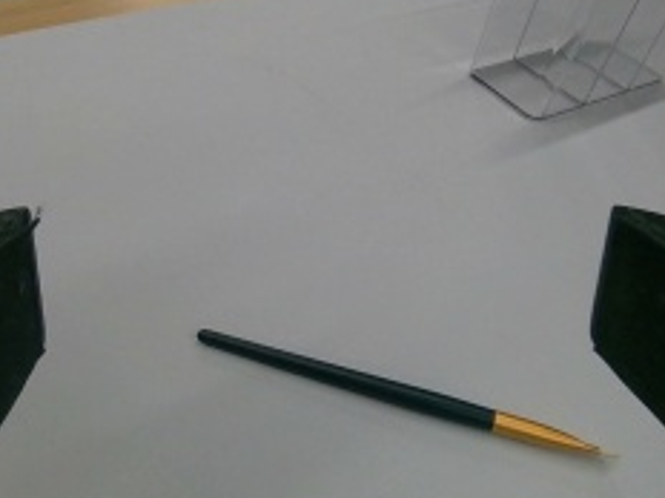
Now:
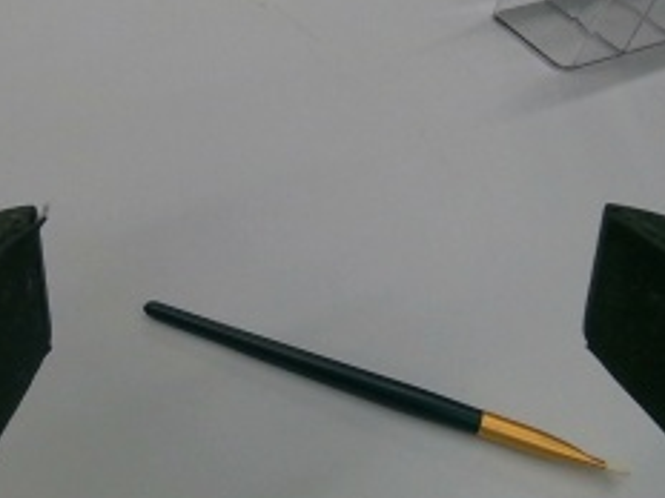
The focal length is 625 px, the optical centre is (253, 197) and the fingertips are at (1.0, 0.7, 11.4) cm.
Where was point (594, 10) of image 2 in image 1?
[557, 67]
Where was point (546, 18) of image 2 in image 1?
[515, 75]
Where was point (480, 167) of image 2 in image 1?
[471, 204]
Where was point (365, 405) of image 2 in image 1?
[386, 408]
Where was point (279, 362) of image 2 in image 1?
[301, 371]
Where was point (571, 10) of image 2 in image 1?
[538, 67]
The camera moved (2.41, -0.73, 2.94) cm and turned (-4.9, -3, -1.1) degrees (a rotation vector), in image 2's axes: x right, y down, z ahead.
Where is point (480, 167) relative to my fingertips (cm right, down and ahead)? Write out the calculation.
Match in image 1: (471, 204)
Lens distortion: small
Corrected for the turn = (471, 204) rotated by (4.9, 3, 1.1) degrees = (509, 155)
Disparity in x = 509 - 480 = 29 px
Pixels from centre = 509 - 253 = 256 px
Depth = (focal length * move right - pixels from centre * move ahead) / disparity = (625 * 2.41 - 256 * 2.94) / 29 = (1506.25 - 752.64) / 29 = 753.61 / 29 = 26.0 cm
Right of the camera = (x - centre x) * depth / focal length = (480 - 253) * 26.0 / 625 = 9.4 cm
Down from the camera = (y - centre y) * depth / focal length = (167 - 197) * 26.0 / 625 = -1.2 cm
Offset = (right, down, depth) - fingertips = (9.4, -1.2, 26.0) - (1.0, 0.7, 11.4) = (8.4, -1.9, 14.6) cm
Between the fingers? no
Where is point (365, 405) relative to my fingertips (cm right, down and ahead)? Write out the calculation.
Match in image 1: (386, 408)
Lens distortion: small
Corrected for the turn = (386, 408) rotated by (4.9, 3, 1.1) degrees = (413, 355)
Disparity in y = 355 - 405 = -50 px
Pixels from centre = 355 - 197 = 158 px
Depth = (focal length * move down - pixels from centre * move ahead) / disparity = (625 * (-0.73) - 158 * 2.94) / (-50) = (-456.25 - 464.52) / (-50) = -920.77 / (-50) = 18.4 cm
Right of the camera = (x - centre x) * depth / focal length = (365 - 253) * 18.4 / 625 = 3.3 cm
Down from the camera = (y - centre y) * depth / focal length = (405 - 197) * 18.4 / 625 = 6.1 cm
Offset = (right, down, depth) - fingertips = (3.3, 6.1, 18.4) - (1.0, 0.7, 11.4) = (2.3, 5.4, 7.0) cm
Between the fingers? no
